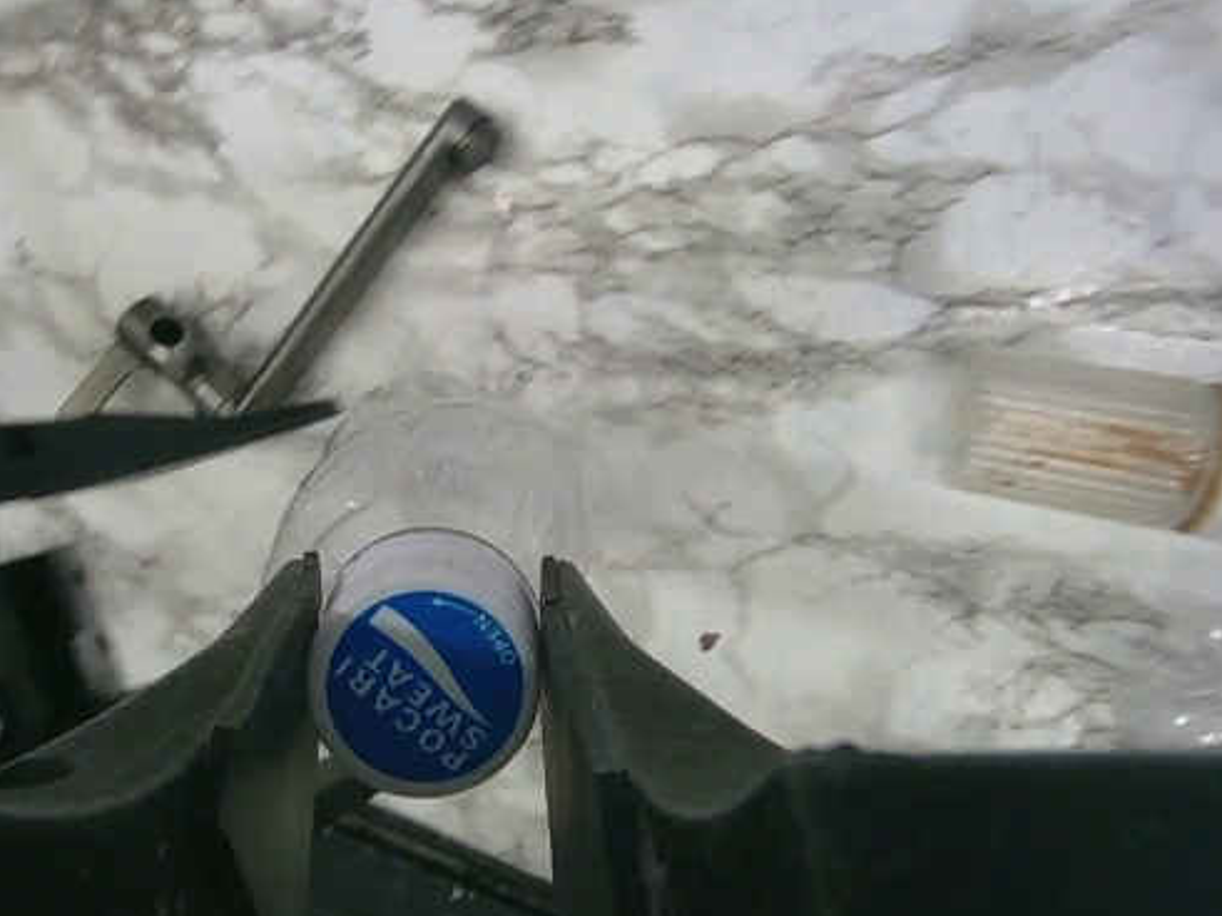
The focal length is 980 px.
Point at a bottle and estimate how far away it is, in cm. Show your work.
Position in the image: (1161, 451)
Opposite edges: (1107, 516), (1131, 368)
Apparent size = sqrt((1131 - 1107)^2 + (516 - 368)^2) = 150 px
Actual size ≈ 5.1 cm
Depth = focal length * actual size / apparent size = 980 * 5.1 / 150 = 33.3 cm
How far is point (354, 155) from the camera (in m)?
0.454
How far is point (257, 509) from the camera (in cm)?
49.5
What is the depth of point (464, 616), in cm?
12.6
